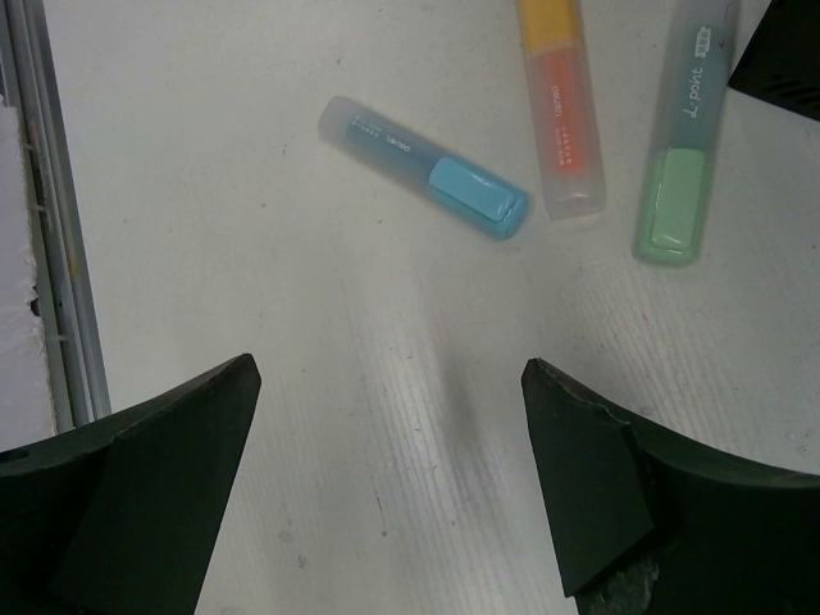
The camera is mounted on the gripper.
left or right: which way does the orange highlighter located at x=551, y=22 go to reach the green highlighter located at x=682, y=159? Return JSON. -> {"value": "right"}
To get to the green highlighter located at x=682, y=159, must the blue highlighter located at x=477, y=195 move right or left in the picture? Return JSON. -> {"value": "right"}
The green highlighter located at x=682, y=159 is the goal: which vertical direction on screen gets the orange highlighter located at x=551, y=22 there? Return JSON. -> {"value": "down"}
Toward the orange highlighter located at x=551, y=22 in the image: is the blue highlighter located at x=477, y=195 moved up or down? Return JSON. -> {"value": "up"}
